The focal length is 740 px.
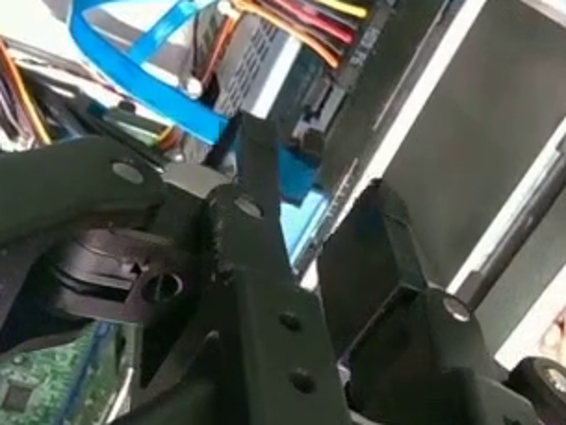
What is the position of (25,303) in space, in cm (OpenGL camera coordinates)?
(-3.5, -1.2, -9.9)

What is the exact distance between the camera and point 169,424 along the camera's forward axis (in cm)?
7.6

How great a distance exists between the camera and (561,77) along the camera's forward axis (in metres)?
0.23

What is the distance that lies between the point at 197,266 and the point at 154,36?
0.620 feet

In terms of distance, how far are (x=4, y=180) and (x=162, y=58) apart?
27.2 centimetres

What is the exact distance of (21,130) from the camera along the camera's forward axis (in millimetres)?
301

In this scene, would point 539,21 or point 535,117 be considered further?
point 539,21

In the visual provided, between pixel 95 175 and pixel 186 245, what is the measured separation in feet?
0.06

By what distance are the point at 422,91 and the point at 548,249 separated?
0.206 feet

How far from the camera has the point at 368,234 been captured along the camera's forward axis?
0.14 meters

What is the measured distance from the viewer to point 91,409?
1.219 ft

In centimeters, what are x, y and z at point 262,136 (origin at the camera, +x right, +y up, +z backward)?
(-0.4, 1.5, -14.6)

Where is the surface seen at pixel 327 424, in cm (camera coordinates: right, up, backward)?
(0.5, -2.2, -7.6)

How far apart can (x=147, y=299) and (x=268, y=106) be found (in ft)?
0.39

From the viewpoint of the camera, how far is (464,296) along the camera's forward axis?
9.32 inches

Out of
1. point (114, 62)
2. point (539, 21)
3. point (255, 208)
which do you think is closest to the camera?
point (255, 208)

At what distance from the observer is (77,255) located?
0.10m

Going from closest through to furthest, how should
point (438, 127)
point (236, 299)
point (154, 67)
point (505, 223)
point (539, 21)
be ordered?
point (236, 299)
point (505, 223)
point (539, 21)
point (438, 127)
point (154, 67)

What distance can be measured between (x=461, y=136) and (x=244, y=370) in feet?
0.76

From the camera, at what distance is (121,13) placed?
0.34m

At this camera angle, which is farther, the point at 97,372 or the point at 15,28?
the point at 97,372

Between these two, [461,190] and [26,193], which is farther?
[461,190]

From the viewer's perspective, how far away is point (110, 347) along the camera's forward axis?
37.9cm
